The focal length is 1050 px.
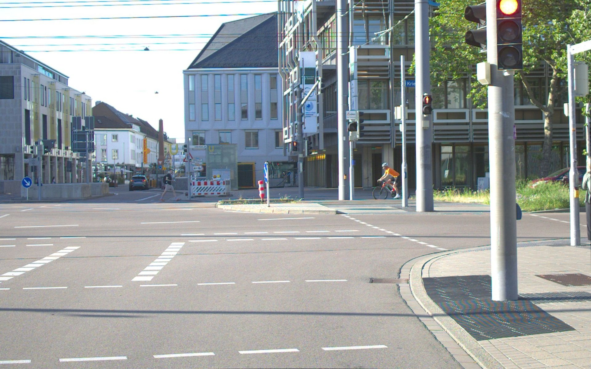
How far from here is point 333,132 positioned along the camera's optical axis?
67.0 meters

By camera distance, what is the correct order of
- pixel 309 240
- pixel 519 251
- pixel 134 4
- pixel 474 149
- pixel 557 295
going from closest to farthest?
pixel 557 295
pixel 519 251
pixel 309 240
pixel 134 4
pixel 474 149

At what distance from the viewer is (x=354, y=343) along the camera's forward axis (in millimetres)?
9062

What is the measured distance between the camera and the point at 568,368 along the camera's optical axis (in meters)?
7.73

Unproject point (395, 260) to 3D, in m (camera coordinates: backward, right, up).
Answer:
(-16.34, 1.58, -1.23)

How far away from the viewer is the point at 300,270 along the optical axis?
14876mm

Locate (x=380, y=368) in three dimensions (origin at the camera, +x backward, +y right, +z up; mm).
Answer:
(-7892, 653, -1394)

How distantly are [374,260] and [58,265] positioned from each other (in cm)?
485

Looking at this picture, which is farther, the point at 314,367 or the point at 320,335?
the point at 320,335

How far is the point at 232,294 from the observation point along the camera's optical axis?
12.3m

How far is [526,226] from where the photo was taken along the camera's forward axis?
24437 millimetres

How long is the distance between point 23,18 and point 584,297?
28.7m

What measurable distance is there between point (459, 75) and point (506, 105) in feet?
14.1

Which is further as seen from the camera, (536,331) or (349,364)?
(536,331)

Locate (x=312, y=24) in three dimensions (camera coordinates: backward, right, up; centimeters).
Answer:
(-7436, 133, 1094)

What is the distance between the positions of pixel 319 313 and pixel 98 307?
2.38 meters

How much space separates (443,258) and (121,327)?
8.11 metres

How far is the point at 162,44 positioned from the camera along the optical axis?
36.8 meters

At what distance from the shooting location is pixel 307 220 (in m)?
26.3

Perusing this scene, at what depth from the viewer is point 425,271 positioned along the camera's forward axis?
14.8m

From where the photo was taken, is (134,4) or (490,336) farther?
(134,4)

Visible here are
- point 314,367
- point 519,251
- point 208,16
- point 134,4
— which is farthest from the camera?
point 208,16

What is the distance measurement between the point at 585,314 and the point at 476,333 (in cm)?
143
